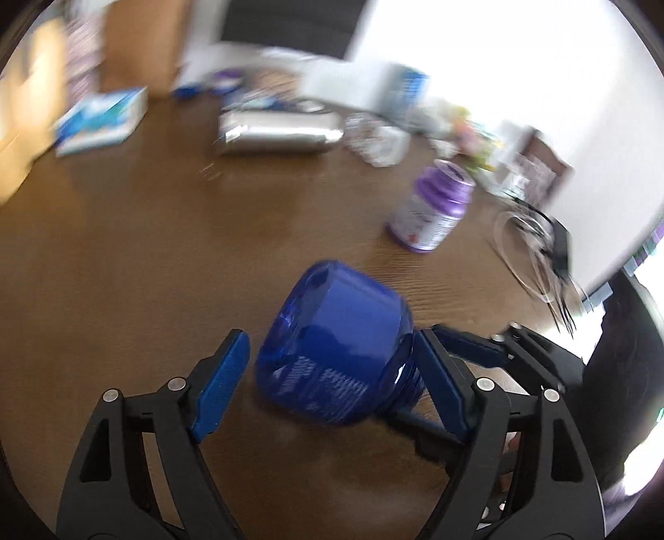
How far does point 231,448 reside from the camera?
0.123 m

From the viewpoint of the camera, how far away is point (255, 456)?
4.90 inches

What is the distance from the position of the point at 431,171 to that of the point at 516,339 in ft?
0.581

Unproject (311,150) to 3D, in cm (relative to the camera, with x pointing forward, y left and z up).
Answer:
(32.4, 2.4, 15.6)

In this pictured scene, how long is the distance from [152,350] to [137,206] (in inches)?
5.99

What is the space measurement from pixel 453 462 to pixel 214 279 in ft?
0.653

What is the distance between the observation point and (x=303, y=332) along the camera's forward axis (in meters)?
0.103

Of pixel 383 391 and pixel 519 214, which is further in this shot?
pixel 519 214

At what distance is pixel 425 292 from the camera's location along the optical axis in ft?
0.834

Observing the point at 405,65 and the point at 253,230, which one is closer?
the point at 253,230

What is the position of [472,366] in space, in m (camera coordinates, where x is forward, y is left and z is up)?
(0.212, -0.142, -0.100)

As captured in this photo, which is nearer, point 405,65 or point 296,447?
point 296,447

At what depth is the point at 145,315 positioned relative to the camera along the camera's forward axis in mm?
151

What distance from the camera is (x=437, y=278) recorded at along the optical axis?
273 millimetres

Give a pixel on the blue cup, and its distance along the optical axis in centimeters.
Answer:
(336, 345), 10.3 centimeters

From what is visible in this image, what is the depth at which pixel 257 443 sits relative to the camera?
13.0cm

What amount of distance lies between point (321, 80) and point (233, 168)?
40.8cm

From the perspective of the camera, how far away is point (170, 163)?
0.251 meters
